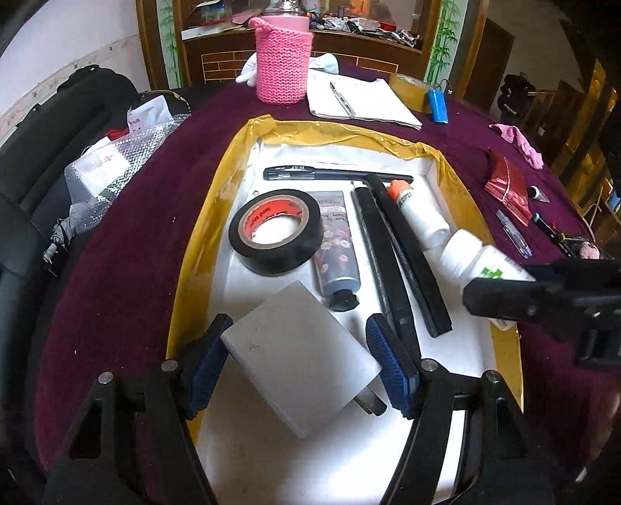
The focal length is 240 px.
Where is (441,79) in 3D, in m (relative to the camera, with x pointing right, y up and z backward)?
(0.791, 0.976, -0.881)

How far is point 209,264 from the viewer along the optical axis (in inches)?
5.00

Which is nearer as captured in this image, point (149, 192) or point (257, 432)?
point (257, 432)

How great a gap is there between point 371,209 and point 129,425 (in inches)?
7.59

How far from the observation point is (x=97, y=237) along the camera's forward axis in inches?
6.39

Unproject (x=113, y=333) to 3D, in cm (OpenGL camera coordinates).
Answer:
(-12.7, -5.4, -12.2)

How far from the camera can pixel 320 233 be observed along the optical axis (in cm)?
14.7

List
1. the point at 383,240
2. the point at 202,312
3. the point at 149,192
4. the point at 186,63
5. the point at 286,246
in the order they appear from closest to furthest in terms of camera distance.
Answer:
1. the point at 202,312
2. the point at 286,246
3. the point at 383,240
4. the point at 149,192
5. the point at 186,63

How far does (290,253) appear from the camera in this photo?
13.8 cm

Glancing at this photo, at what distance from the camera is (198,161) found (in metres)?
0.218

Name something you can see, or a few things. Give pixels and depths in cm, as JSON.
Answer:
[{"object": "white block", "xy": [299, 357], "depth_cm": 8.9}, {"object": "maroon-clothed table", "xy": [124, 252], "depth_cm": 15.6}, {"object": "pen", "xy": [334, 174], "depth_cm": 19.9}, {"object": "orange cap", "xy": [399, 188], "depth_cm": 18.2}, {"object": "pink knitted cup sleeve", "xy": [281, 62], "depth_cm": 24.3}, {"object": "notebook", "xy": [361, 100], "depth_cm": 31.2}]

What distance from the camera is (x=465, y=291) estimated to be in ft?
0.316

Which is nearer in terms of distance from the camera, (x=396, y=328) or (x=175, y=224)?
(x=396, y=328)

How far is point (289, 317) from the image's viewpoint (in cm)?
9.8

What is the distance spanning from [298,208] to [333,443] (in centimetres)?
14.4

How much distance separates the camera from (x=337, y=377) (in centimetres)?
8.4

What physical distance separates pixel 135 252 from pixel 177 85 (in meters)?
1.537

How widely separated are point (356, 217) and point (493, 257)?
0.346ft
